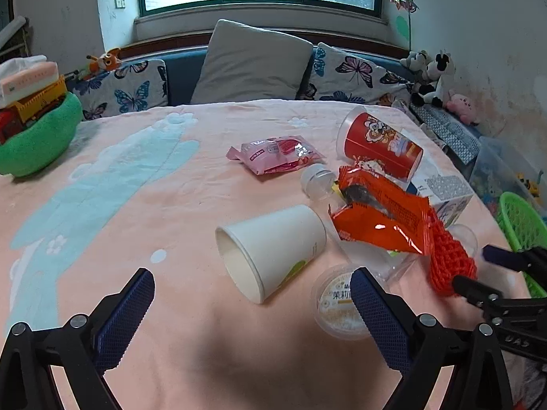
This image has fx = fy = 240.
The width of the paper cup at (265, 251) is 6 centimeters.
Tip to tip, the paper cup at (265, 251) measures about 10 centimeters.
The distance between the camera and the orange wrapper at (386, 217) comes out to 18 centimeters.
